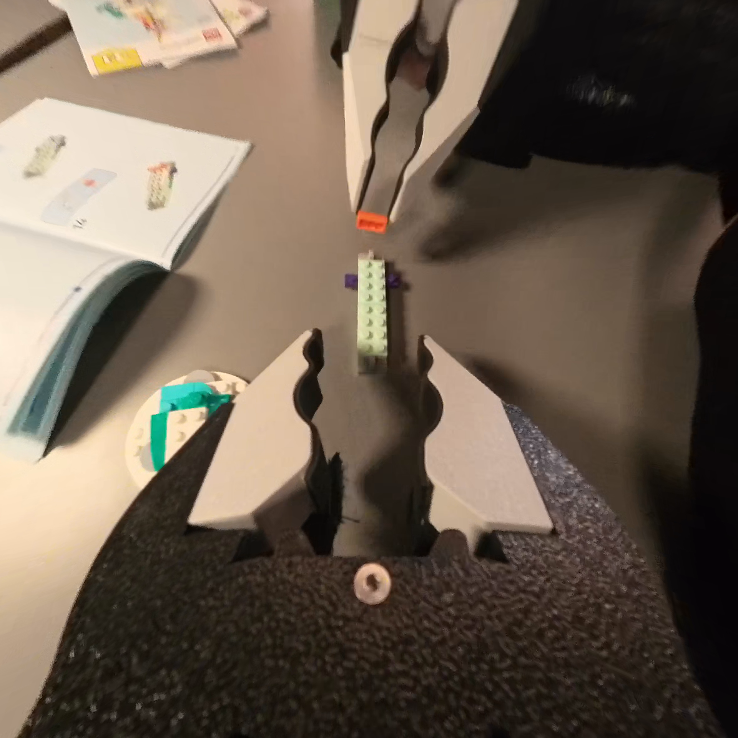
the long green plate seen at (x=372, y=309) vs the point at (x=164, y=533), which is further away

the long green plate seen at (x=372, y=309)

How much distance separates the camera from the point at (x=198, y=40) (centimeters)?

28.5 centimeters

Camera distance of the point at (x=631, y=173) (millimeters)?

254 millimeters

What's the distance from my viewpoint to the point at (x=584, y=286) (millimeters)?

205 millimeters

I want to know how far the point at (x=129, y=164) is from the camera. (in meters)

0.221 meters

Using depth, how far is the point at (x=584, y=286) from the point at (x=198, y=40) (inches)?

15.6 inches

